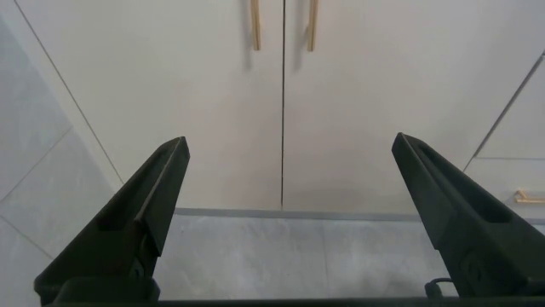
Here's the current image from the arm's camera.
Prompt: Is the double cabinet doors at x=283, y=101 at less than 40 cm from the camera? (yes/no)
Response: no

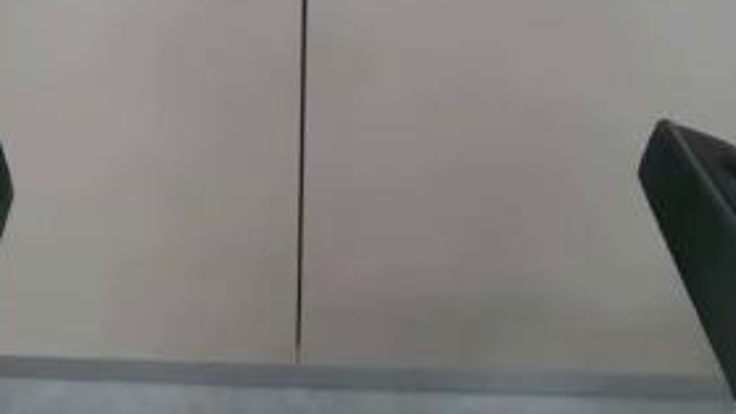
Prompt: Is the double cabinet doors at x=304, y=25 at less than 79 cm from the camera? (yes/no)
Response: yes

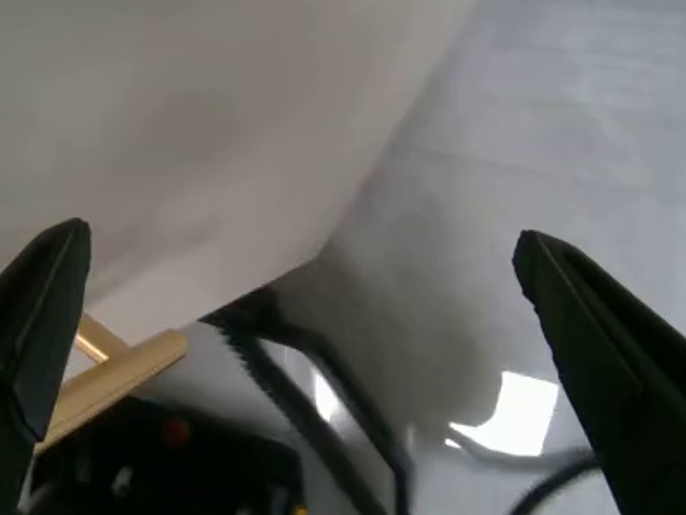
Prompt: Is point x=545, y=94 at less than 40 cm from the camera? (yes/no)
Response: no

